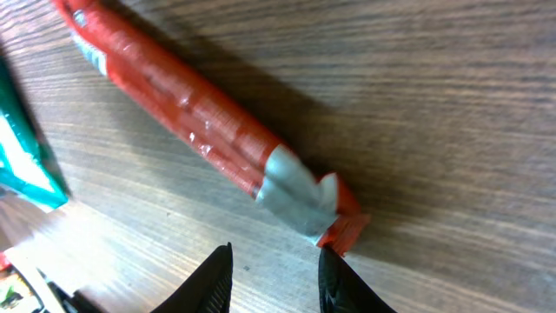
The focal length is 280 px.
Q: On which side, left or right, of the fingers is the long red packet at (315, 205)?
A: Right.
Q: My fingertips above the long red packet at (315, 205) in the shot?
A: No.
